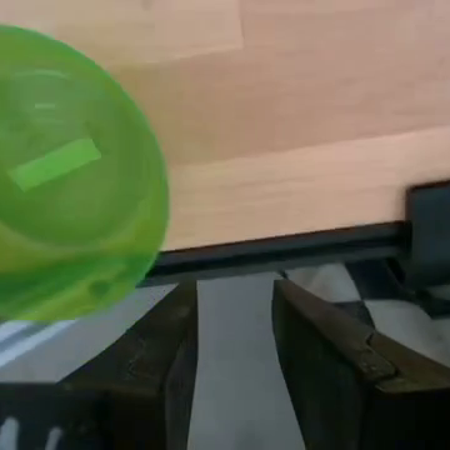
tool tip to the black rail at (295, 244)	11.0 cm
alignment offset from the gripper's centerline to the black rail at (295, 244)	right 4.0 cm, down 2.4 cm
